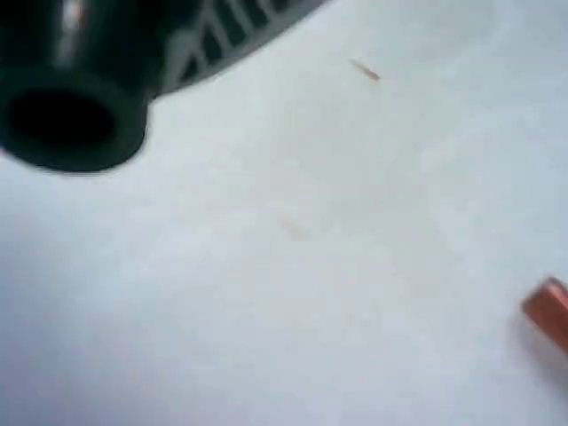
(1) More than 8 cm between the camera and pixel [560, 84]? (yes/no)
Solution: Yes
